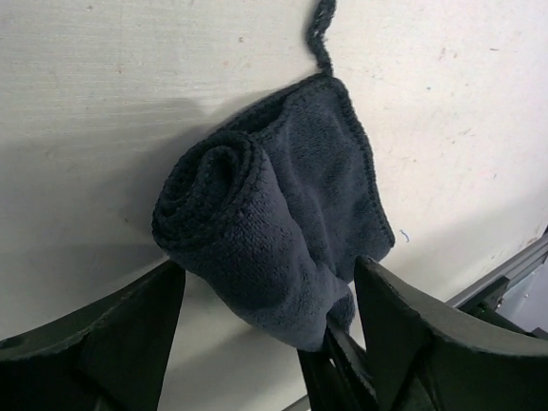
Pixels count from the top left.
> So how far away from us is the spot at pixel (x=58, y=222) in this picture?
About 5.0 in
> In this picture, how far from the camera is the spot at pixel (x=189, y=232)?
About 4.8 in
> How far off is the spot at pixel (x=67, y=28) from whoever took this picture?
About 4.1 in
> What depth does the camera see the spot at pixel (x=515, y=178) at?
About 15.0 in
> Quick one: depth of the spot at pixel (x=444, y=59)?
About 8.4 in
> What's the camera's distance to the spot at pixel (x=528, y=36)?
About 10.3 in
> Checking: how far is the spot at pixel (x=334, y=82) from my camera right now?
About 6.4 in
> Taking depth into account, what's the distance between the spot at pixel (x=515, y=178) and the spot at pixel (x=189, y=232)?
About 15.3 in
